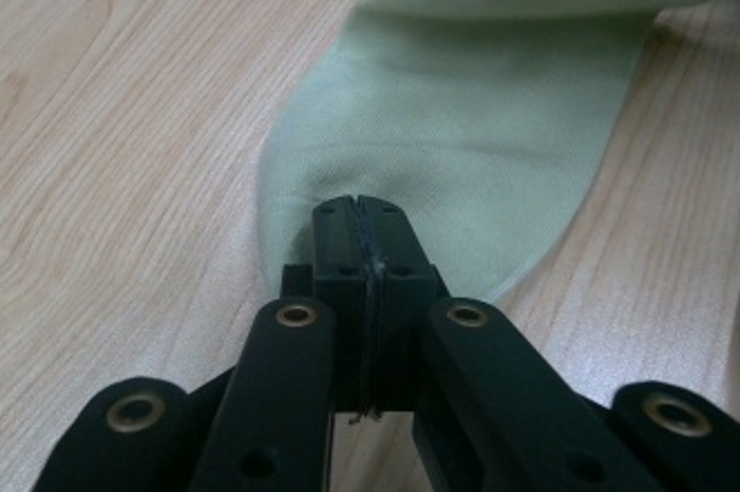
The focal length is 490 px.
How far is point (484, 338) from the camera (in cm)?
6.7
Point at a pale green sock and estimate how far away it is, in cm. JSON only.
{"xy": [452, 112], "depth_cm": 11.5}
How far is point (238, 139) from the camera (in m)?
0.135
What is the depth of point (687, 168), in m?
0.116
